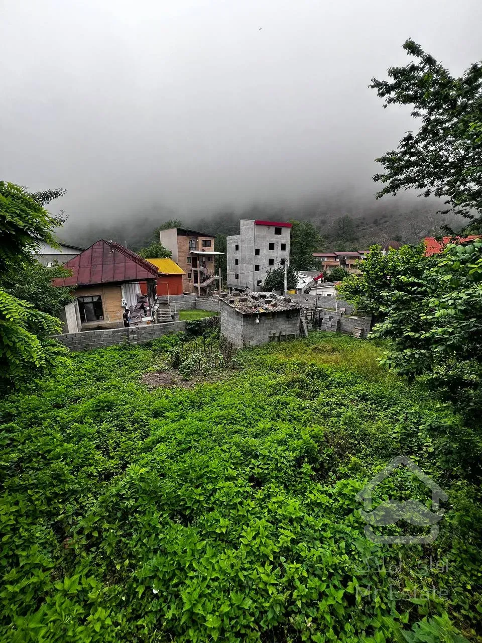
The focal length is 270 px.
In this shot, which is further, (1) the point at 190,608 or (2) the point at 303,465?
(2) the point at 303,465

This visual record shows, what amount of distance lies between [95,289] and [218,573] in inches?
636

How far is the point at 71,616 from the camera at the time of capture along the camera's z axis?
275 centimetres

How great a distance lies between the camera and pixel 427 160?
9641 mm

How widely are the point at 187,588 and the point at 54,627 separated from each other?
50.4 inches

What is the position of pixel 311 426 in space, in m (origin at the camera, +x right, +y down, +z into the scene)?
(1.68, 2.51, 6.42)

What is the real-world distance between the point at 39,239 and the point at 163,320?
14.8 meters

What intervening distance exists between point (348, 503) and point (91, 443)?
498cm

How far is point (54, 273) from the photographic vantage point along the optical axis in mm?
12969

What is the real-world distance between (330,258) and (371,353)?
65532 millimetres

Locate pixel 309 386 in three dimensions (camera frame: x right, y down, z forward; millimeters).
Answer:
(2261, 2128, 8891)

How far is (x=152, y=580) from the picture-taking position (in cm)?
328

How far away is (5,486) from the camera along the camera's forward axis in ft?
14.2

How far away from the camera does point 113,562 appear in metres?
3.57

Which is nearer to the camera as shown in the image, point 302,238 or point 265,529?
point 265,529

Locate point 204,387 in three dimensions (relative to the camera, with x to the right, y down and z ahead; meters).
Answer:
(-1.20, 2.16, 8.91)

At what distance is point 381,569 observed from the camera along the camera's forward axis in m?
3.38

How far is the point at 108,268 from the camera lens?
16.4 metres

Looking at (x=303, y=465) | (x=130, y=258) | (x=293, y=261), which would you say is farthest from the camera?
(x=293, y=261)

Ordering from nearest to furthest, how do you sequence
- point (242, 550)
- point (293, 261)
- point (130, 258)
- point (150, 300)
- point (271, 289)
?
point (242, 550) < point (130, 258) < point (150, 300) < point (271, 289) < point (293, 261)

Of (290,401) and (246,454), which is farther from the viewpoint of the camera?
(290,401)

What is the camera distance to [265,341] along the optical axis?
1447cm

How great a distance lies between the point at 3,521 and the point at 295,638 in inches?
155
